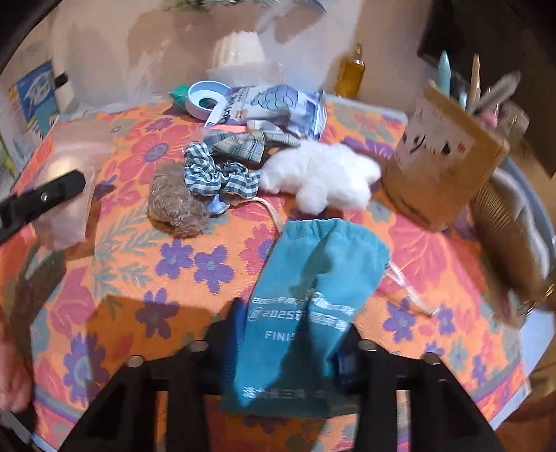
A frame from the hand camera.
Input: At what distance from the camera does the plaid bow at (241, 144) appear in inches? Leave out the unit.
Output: 6.2
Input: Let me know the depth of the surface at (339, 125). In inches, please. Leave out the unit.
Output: 10.9
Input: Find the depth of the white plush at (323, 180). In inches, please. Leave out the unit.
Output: 6.0
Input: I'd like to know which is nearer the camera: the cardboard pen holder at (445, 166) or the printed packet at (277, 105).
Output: cardboard pen holder
